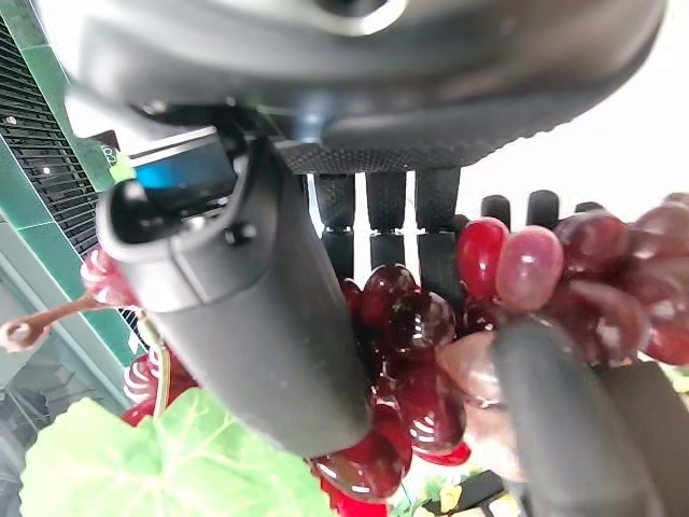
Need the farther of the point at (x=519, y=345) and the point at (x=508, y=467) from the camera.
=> the point at (x=508, y=467)
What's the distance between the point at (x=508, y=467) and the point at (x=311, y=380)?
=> 0.074 meters
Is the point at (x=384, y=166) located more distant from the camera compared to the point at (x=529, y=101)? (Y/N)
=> Y
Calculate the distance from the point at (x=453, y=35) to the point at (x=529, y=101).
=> 0.018 meters
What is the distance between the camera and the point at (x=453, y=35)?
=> 0.041 meters
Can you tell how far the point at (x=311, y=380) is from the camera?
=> 0.069 meters
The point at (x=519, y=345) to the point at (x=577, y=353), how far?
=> 0.012 meters
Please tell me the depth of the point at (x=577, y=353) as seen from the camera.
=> 0.069 meters
